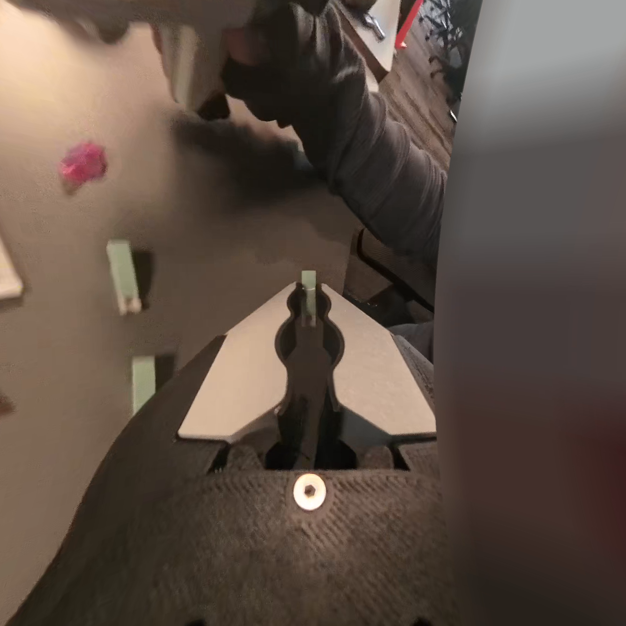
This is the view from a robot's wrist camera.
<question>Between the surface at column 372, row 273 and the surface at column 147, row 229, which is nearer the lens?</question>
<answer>The surface at column 147, row 229 is nearer the lens.</answer>
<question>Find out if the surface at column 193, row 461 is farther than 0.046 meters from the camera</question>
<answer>Yep</answer>
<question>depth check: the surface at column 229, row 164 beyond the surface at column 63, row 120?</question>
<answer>Yep</answer>
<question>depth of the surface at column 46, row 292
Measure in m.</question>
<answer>Estimated at 0.113 meters.</answer>
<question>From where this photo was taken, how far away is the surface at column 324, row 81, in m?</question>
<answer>0.182 meters, roughly.</answer>
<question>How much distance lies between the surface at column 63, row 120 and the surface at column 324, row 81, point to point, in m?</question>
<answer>Straight line: 0.157 meters.</answer>
